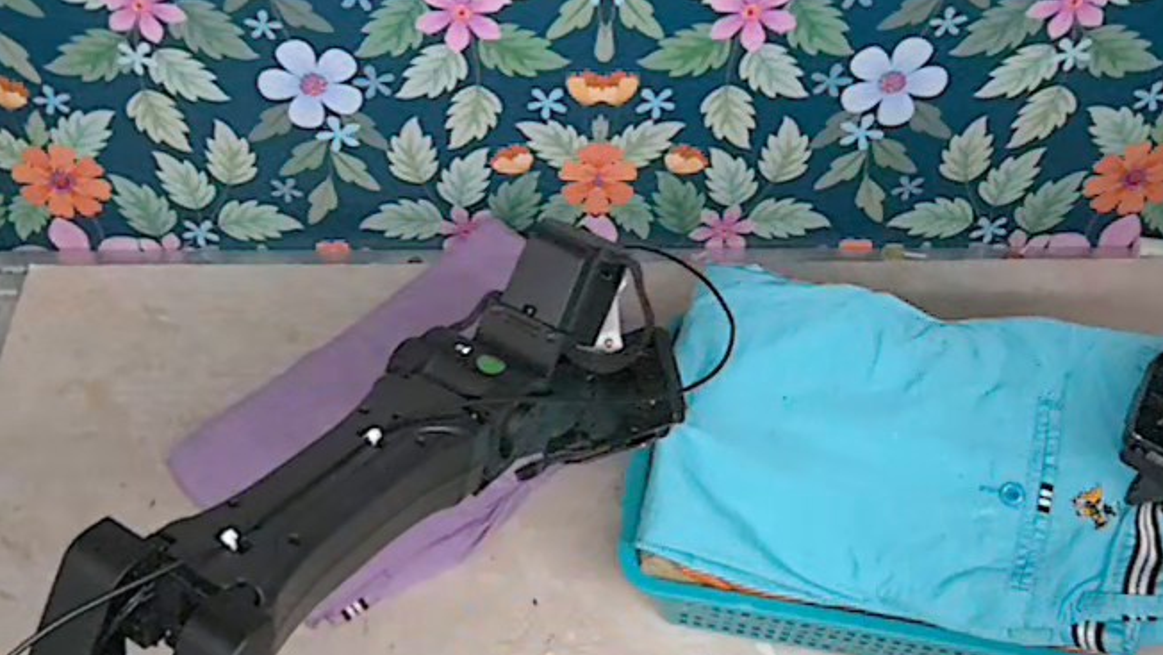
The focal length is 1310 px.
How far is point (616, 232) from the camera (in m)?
1.25
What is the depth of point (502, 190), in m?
1.21
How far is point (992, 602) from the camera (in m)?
0.82
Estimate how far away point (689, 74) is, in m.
1.12
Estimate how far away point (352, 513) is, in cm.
74.8
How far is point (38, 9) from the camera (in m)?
1.07
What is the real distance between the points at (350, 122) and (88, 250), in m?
0.31
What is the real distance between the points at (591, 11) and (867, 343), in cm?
36.9
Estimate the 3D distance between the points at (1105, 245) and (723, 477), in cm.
59.4
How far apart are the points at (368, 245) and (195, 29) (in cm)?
26.6
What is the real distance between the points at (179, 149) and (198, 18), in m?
0.14
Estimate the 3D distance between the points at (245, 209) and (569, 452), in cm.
51.9
